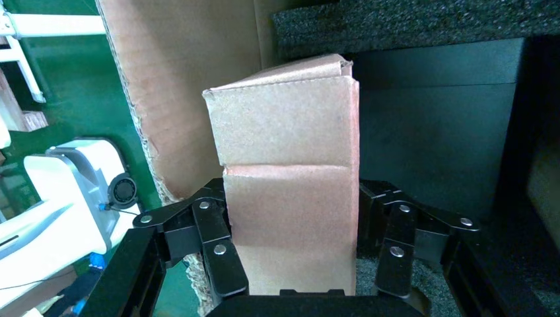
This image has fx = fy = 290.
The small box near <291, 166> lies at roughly 12.2 centimeters from the camera.
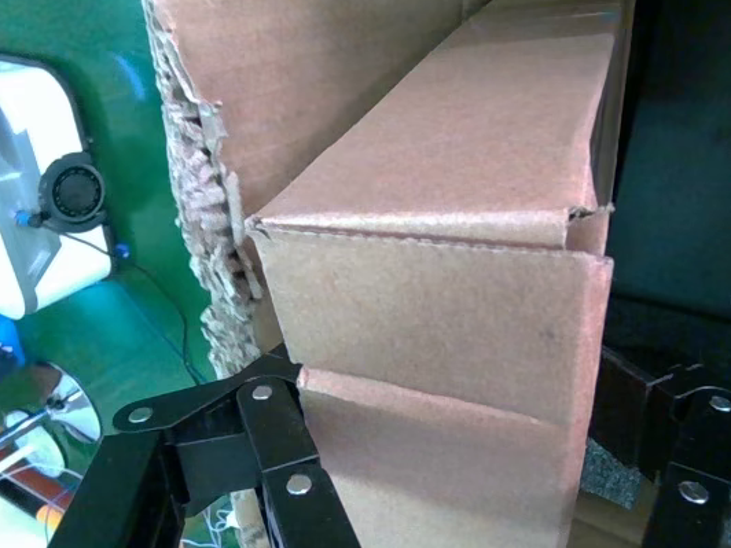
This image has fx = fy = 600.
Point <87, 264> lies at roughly 170.0 centimeters from the camera.
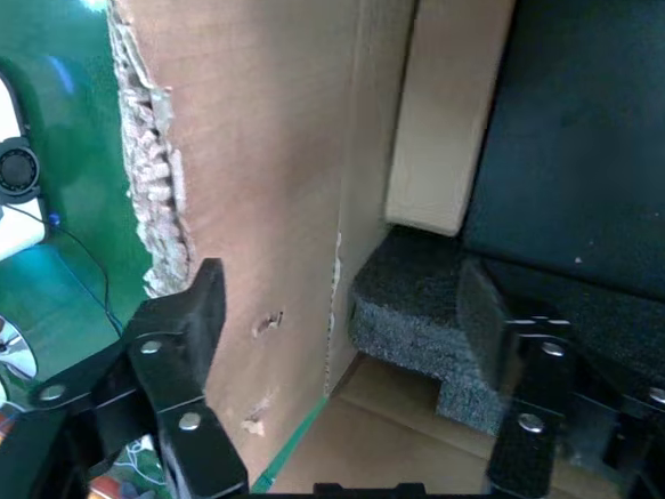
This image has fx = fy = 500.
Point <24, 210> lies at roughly 153.8 centimeters from the camera.
